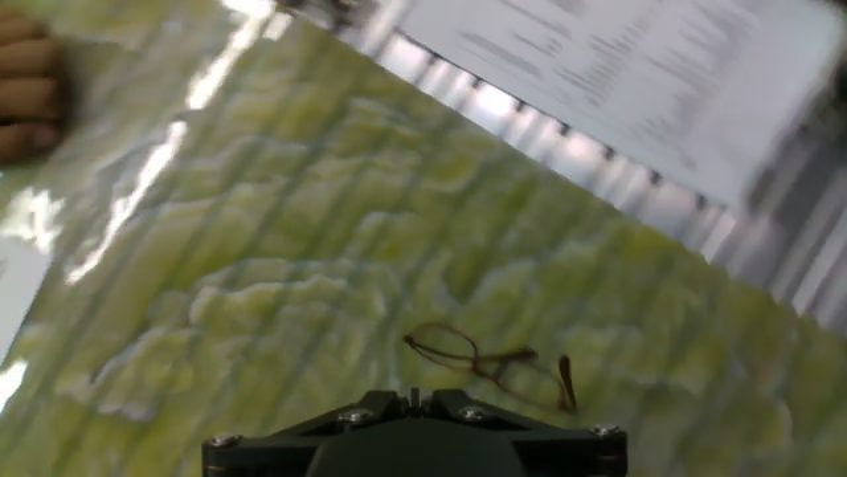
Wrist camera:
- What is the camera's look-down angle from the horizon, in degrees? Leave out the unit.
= 86
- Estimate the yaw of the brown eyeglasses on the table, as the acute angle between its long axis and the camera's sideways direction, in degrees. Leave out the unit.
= 14
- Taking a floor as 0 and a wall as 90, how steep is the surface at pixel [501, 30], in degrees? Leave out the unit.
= 2
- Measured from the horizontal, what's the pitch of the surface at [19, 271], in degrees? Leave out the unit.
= 1
